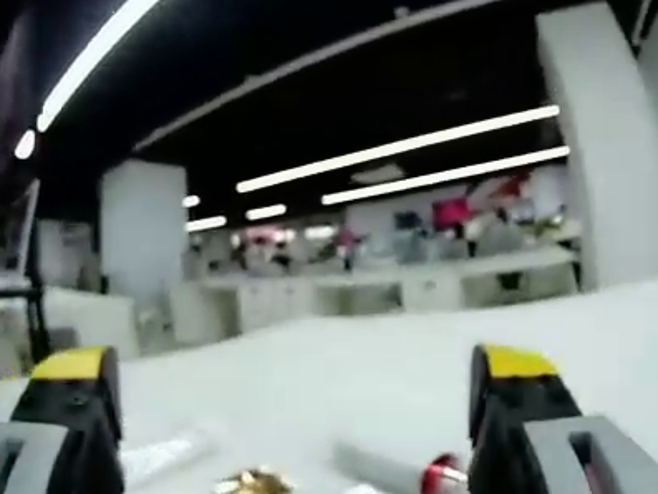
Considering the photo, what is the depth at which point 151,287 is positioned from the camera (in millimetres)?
4159

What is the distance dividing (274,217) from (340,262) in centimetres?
154.7

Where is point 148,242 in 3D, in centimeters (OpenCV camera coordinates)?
(-239.5, 0.0, 426.6)

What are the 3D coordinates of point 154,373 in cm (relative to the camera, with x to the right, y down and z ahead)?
(-34.5, 27.2, 62.7)

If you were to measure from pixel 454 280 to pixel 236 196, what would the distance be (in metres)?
3.815

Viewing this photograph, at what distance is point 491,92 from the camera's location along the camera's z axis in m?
3.468

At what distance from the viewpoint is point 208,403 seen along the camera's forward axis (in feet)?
1.609

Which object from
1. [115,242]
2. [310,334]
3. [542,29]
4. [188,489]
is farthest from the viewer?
[115,242]

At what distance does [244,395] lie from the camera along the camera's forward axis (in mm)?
530

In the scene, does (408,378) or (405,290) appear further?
(405,290)

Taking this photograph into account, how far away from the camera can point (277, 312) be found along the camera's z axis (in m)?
3.092

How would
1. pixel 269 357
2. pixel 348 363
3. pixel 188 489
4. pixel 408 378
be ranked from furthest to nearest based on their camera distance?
pixel 269 357 → pixel 348 363 → pixel 408 378 → pixel 188 489

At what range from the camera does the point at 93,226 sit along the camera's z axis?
13.819 ft

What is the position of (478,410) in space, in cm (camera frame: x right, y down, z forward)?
(4.4, 4.9, 9.0)

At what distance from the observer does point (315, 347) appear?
821mm

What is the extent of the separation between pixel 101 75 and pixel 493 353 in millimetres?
3835

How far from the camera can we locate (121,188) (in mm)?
4177

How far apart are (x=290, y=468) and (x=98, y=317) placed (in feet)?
6.525

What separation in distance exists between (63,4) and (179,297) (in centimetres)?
309.5

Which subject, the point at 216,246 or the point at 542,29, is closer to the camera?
the point at 542,29

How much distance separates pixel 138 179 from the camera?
14.208 ft

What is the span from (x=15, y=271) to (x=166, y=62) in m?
2.851

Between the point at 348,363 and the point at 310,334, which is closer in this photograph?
the point at 348,363
